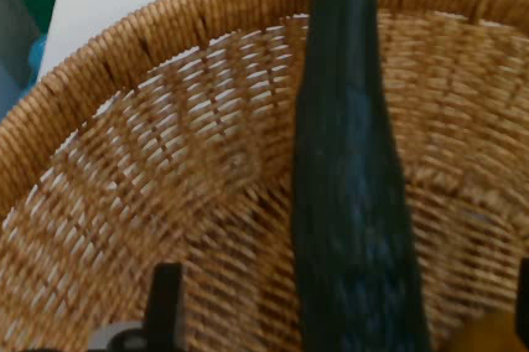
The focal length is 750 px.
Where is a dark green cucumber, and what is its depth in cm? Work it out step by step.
Pixel: (364, 334)
Opposite edges: (293, 163), (397, 153)
Span in pixels = sqrt((397 - 293)**2 + (163 - 153)**2) = 104 px
Real span ~ 3.0 cm
Depth = focal length * real span / span in pixels = 750 * 3.0 / 104 = 21.6 cm
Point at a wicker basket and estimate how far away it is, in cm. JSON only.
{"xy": [84, 192], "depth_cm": 26.9}
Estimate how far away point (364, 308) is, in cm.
20.1
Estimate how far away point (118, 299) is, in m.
0.275
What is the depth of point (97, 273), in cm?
27.5
